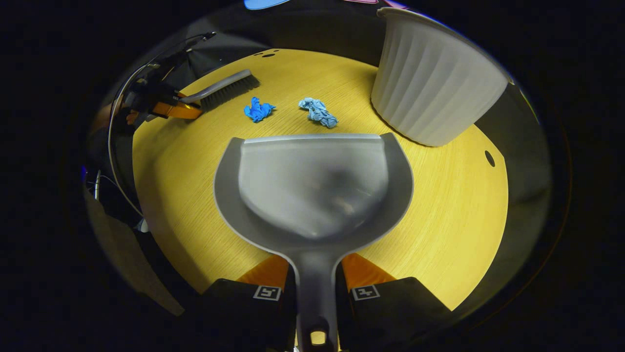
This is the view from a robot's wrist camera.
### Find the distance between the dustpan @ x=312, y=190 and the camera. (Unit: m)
0.167

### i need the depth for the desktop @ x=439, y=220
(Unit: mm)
151

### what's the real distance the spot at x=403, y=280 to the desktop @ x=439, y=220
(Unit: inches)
5.9

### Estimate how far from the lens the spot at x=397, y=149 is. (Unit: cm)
15.7

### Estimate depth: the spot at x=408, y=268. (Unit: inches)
5.1

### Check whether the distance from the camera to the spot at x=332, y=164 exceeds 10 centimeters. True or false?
True

